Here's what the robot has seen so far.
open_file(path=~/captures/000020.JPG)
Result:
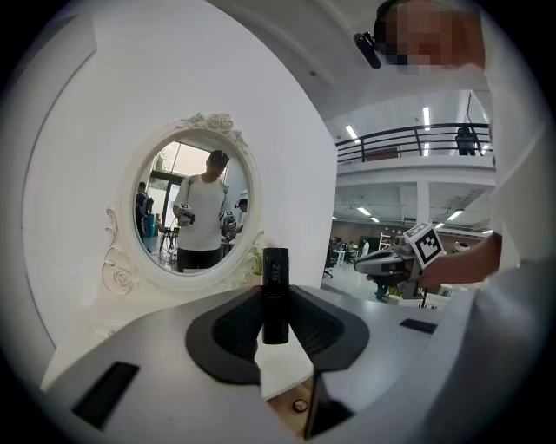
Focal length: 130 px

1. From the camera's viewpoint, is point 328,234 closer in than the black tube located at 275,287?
No
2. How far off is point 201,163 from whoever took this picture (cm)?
Somewhere near 48.3 cm.
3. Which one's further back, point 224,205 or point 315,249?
That's point 315,249.
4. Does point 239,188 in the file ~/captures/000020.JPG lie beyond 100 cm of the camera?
No
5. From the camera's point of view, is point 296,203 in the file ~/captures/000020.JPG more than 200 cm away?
No
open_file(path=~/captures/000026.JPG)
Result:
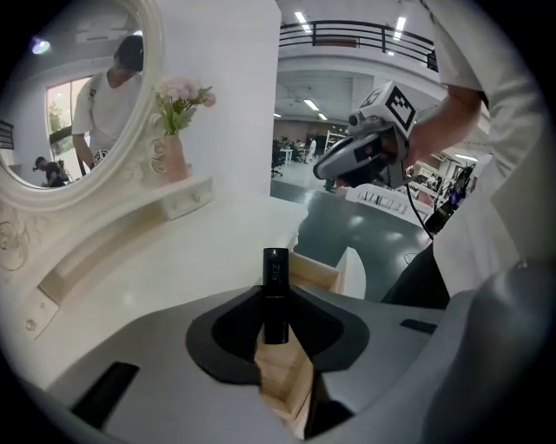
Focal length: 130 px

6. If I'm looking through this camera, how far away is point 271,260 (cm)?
Approximately 10.7 cm.
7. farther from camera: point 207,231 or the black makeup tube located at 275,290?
Point 207,231 lies farther out.
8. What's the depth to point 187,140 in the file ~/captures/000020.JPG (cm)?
42.3 cm.
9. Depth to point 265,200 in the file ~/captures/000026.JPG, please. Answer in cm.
Maybe 47.6 cm.
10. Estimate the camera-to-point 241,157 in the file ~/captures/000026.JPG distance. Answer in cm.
It's 67.0 cm away.
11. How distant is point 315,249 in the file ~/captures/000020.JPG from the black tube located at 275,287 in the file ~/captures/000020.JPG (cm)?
It comes to 97.3 cm.
